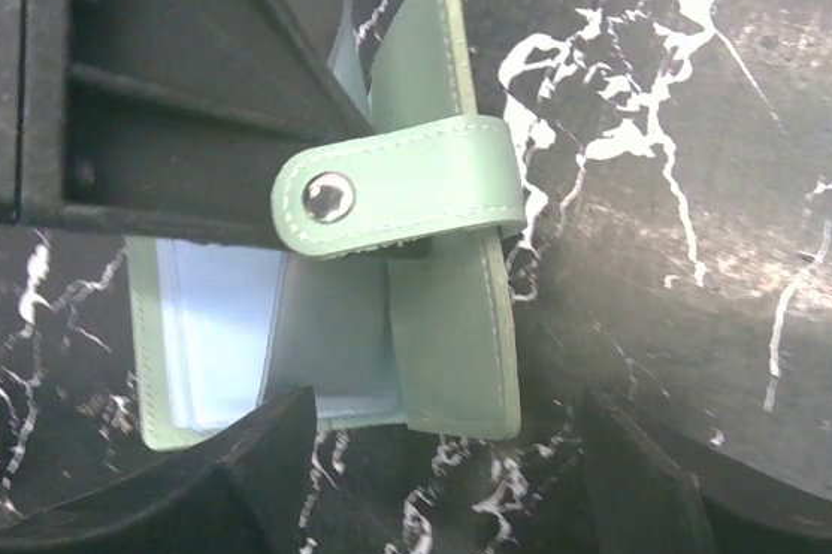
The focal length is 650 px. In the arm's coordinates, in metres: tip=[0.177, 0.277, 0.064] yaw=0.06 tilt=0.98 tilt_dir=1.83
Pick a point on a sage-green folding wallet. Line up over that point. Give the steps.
Sage-green folding wallet: at (360, 206)
Going straight down, the gripper lands at: (495, 391)
Gap right in the picture ≈ -0.007 m
Gap up in the picture ≈ 0.037 m
Picture right, in the arm's axes = (cos(yaw), sin(yaw)) = (cos(0.06), sin(0.06)) = (0.998, 0.060)
Picture up, in the arm's axes = (-sin(yaw), cos(yaw)) = (-0.060, 0.998)
Move = gap right * picture right + gap up * picture up = -0.007 * (0.998, 0.060) + 0.037 * (-0.060, 0.998) = (-0.009, 0.037) m
New position = tip + move = (0.177, 0.277) + (-0.009, 0.037) = (0.168, 0.314) m
Distance to move = sqrt((-0.009)^2 + 0.037^2) = 0.038 m
Lined up already (within 0.02 m)? 0.038 >= 0.02, so no
